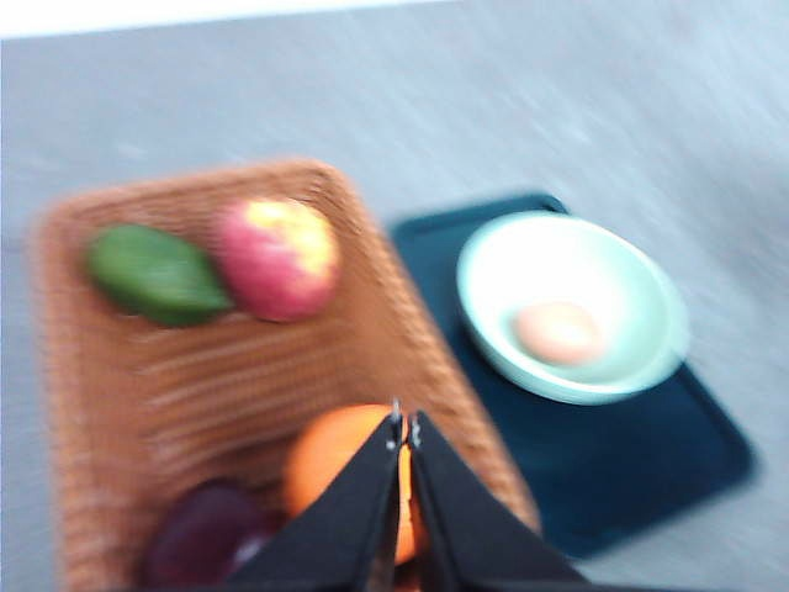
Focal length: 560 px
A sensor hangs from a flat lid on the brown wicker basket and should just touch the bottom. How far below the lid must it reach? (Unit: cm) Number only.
5.6

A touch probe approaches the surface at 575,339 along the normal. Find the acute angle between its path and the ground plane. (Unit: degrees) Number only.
68

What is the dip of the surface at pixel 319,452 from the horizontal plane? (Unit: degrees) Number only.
26

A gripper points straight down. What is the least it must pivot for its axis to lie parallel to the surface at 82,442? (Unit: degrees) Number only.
25

